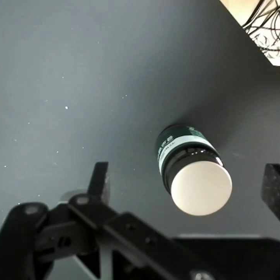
1. Please work out how wide the bottle at pixel (190,152) is. In metres, please. Number only.
0.062
2. the depth at the bottle at pixel (190,152)? In metres, please. Number only.
0.275
